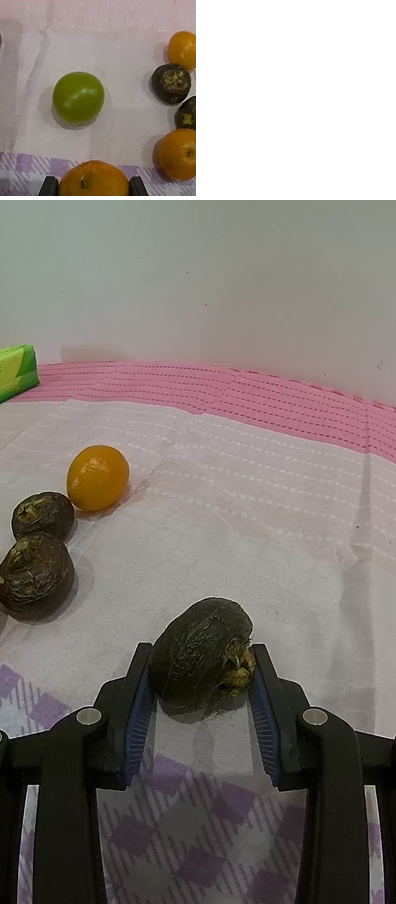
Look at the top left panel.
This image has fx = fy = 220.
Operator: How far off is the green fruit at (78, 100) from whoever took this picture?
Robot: 14.2 cm
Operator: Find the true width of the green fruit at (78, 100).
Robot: 3.6 cm
